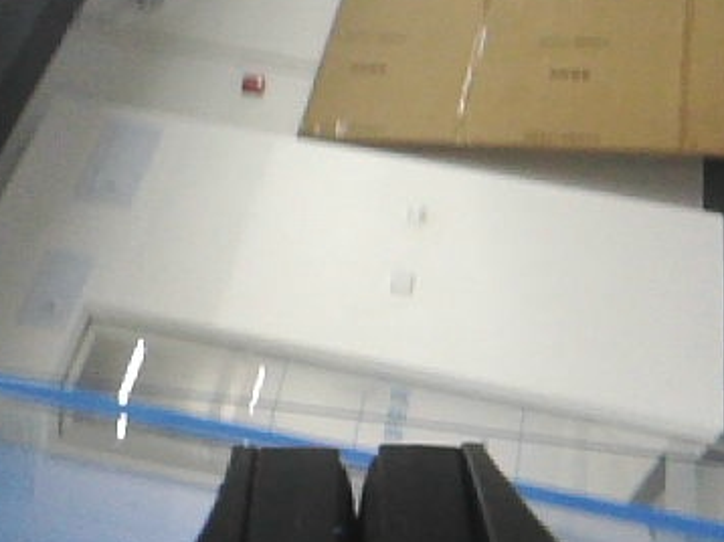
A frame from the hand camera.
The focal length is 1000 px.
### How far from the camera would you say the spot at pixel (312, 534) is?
It's roughly 99 millimetres from the lens.

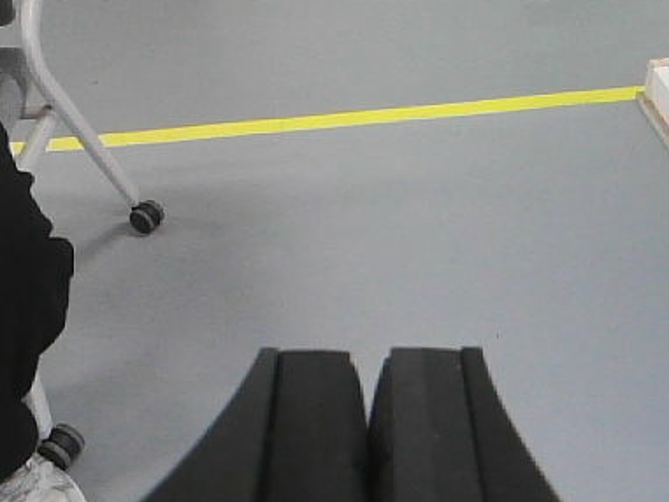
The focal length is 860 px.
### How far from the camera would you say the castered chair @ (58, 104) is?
It's roughly 1260 millimetres from the lens.

